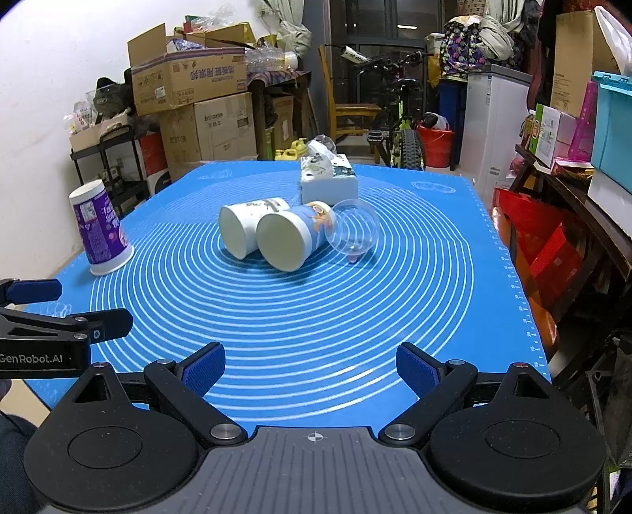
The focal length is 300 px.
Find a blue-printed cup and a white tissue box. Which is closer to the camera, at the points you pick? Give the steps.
Blue-printed cup: at (288, 236), depth ≈ 31.3 cm
White tissue box: at (334, 186), depth ≈ 44.7 cm
Comparison: 31.3 < 44.7
Answer: blue-printed cup
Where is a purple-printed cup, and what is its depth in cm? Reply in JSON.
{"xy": [108, 250], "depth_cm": 34.8}
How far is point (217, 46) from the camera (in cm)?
101.7
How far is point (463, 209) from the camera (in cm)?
46.0
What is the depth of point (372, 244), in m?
0.352
